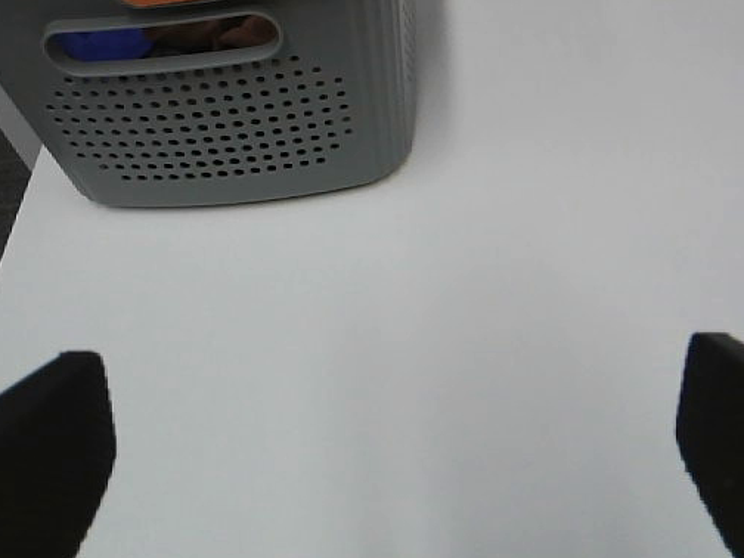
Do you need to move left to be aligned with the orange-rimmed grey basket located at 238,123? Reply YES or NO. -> YES
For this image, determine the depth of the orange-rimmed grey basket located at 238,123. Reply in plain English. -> Looks like 421 millimetres.
